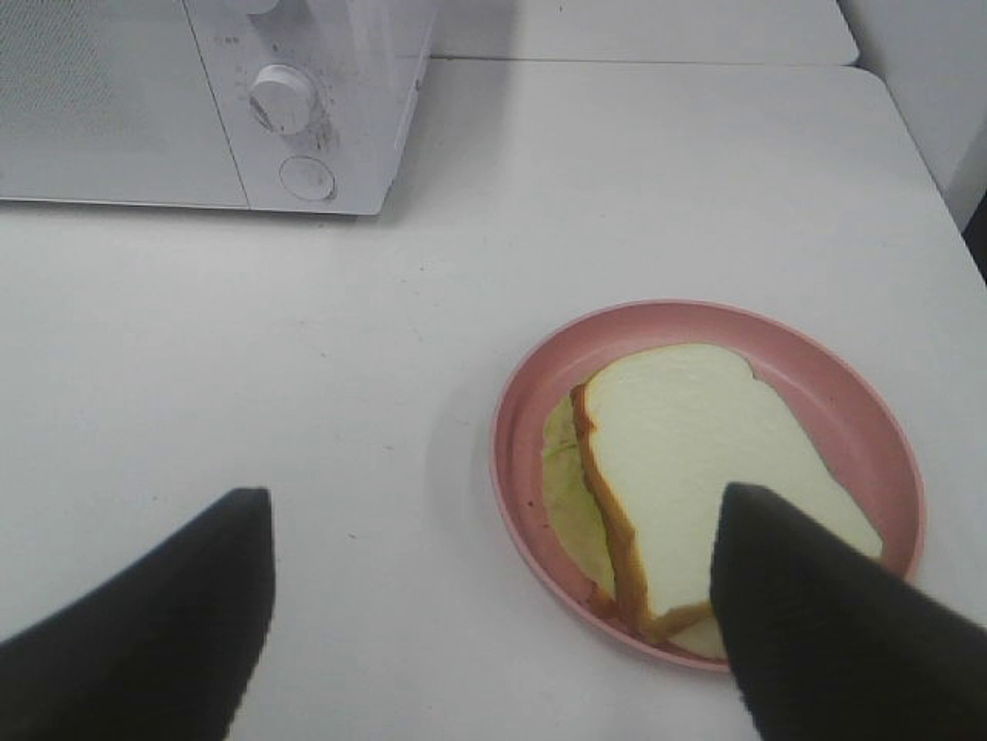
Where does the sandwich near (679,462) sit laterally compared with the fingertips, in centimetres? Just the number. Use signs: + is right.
8.9

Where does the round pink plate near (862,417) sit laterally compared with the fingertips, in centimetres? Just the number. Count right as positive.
20.1

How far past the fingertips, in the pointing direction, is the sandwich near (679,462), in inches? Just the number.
8.1

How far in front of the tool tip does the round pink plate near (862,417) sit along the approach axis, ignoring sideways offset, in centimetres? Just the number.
26.4

